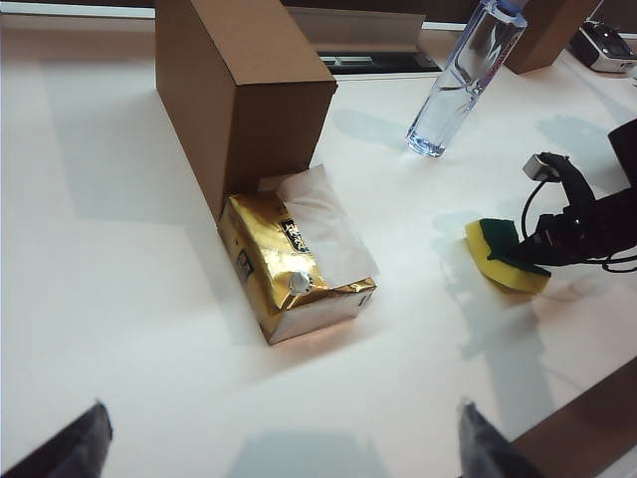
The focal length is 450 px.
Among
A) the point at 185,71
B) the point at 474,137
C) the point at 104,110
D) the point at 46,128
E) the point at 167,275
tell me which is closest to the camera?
the point at 167,275

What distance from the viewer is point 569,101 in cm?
94.8

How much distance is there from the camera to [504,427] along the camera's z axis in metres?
0.426

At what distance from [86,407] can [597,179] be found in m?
0.808

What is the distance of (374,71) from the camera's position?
0.780 metres

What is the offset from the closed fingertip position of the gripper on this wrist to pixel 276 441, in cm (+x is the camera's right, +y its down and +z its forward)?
(-3.1, 12.1, 26.3)

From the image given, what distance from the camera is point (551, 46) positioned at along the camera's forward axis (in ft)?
3.131

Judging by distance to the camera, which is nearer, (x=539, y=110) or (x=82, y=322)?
(x=82, y=322)

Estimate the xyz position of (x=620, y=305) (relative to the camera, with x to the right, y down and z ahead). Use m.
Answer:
(0.380, 0.084, 0.588)

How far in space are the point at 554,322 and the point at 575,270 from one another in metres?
0.112

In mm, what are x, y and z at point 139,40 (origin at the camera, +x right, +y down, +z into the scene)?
(-260, -278, 632)

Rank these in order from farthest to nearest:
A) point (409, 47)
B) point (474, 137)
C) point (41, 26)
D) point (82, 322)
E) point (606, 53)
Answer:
1. point (606, 53)
2. point (409, 47)
3. point (474, 137)
4. point (41, 26)
5. point (82, 322)

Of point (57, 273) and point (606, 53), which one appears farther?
point (606, 53)

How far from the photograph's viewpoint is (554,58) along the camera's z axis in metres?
1.018

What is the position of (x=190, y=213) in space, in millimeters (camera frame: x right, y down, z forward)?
(-142, -28, 471)

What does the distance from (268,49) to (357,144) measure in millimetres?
271

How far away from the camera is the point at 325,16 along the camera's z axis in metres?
0.751

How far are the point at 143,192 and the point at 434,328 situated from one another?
334 millimetres

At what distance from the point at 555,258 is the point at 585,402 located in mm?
153

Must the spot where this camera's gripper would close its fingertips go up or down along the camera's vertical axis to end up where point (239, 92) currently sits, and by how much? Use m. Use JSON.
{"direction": "up", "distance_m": 0.151}

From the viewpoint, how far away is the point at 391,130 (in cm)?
67.9

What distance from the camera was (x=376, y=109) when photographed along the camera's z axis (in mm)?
705

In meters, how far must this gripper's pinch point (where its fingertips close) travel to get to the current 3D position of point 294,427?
0.297

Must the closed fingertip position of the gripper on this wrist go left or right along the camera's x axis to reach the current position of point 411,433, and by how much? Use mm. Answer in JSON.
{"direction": "right", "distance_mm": 83}

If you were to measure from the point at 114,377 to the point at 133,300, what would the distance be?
7.0 cm

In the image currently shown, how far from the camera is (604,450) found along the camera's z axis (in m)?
0.450

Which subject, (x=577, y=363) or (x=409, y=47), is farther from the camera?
(x=409, y=47)
